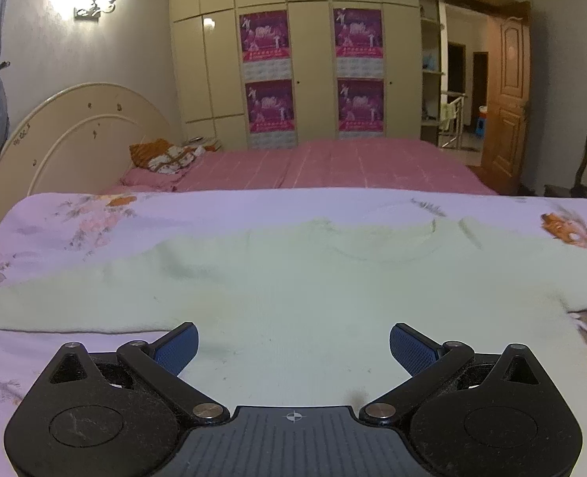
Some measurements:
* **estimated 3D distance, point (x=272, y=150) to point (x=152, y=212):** 165cm
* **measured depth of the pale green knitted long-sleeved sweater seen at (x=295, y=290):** 26cm
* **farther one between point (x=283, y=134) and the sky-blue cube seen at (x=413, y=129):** sky-blue cube not found
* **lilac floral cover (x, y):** (x=77, y=226)
